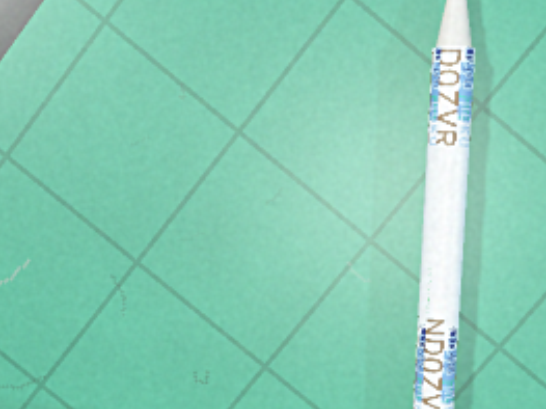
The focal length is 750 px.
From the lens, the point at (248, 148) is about 18.0 centimetres away.
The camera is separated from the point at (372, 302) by 17.7 centimetres.
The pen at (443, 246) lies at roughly 16.5 centimetres from the camera.
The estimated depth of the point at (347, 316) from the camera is 17.8 centimetres.
